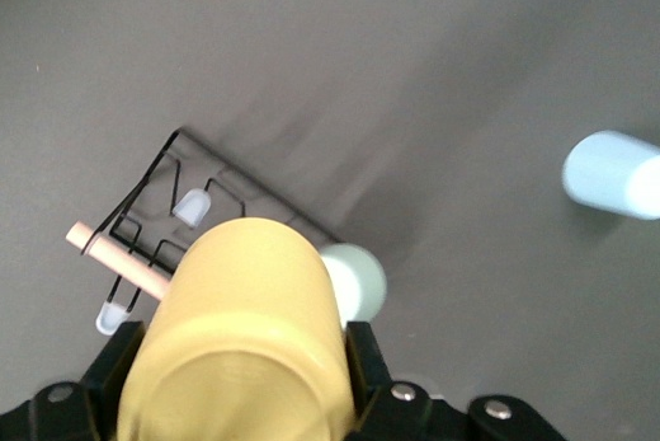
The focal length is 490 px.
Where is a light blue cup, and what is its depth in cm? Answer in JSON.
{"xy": [618, 174], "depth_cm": 44.1}
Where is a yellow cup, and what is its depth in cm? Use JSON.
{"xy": [245, 304], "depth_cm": 12.8}
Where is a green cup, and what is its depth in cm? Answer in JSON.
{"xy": [362, 277], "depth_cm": 37.1}
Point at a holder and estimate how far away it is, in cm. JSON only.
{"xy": [191, 174], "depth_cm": 49.7}
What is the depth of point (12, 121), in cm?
48.0
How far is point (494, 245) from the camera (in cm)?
52.3
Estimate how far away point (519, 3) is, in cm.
47.0
